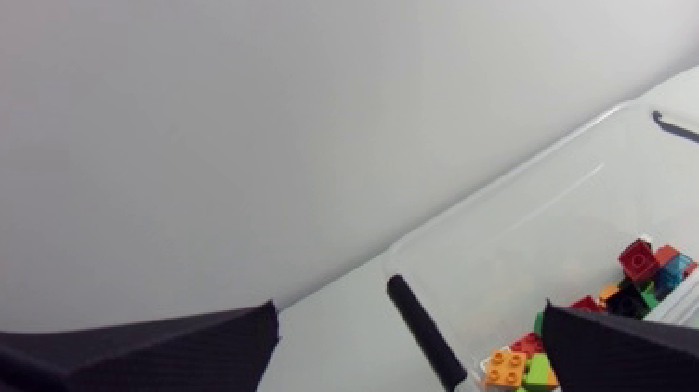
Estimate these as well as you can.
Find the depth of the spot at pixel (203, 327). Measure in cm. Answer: 7.9 cm
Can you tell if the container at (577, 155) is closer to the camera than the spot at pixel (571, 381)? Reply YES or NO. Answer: NO
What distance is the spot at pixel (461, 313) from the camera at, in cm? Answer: 33.7 cm
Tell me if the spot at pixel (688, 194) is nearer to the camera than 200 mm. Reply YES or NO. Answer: NO
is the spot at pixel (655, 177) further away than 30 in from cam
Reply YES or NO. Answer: NO
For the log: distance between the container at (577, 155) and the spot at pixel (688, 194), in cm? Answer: 11.8 cm
